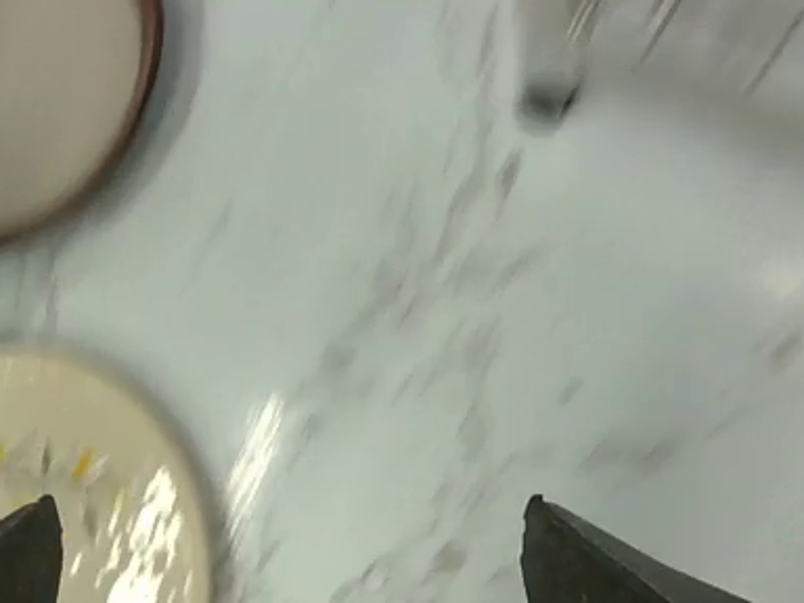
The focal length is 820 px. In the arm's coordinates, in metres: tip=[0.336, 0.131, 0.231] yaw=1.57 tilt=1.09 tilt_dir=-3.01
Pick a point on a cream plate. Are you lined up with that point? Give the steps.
Cream plate: pixel (9, 426)
Where the gripper would land if lowered straight down: (415, 562)
Offset right in the picture ≈ -0.201 m
Offset up in the picture ≈ 0.071 m
Picture right, in the arm's axes = (cos(yaw), sin(yaw)) = (cos(1.57), sin(1.57)) = (0.001, 1.000)
Picture up, in the arm's axes = (-sin(yaw), cos(yaw)) = (-1.000, 0.001)
Move = offset right * picture right + offset up * picture up = -0.201 * (0.001, 1.000) + 0.071 * (-1.000, 0.001) = (-0.071, -0.201) m
Target = tip + move = (0.336, 0.131) + (-0.071, -0.201) = (0.265, -0.070) m
Length of the move = sqrt((-0.071)^2 + (-0.201)^2) = 0.213 m
Lined up (within 0.02 m)? 0.213 >= 0.02, so no
